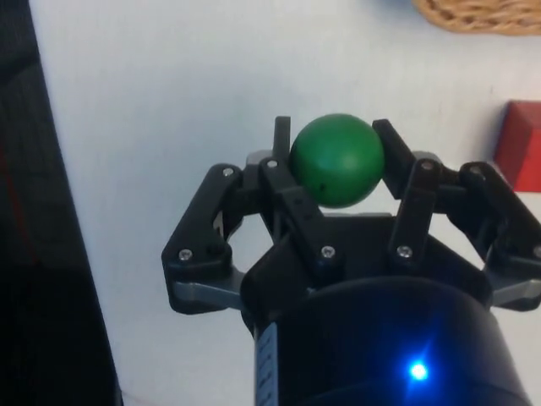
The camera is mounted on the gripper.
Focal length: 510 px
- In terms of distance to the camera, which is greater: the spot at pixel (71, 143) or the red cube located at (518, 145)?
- That would be the spot at pixel (71, 143).
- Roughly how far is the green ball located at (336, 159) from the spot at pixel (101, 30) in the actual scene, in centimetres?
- 25.1 cm or so.
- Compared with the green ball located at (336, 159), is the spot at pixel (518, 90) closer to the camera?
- no
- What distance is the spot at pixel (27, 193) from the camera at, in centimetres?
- The spot at pixel (27, 193) sits about 142.3 cm away.
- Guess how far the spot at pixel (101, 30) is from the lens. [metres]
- Close to 0.366 m.
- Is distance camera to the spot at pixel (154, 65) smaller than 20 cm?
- no
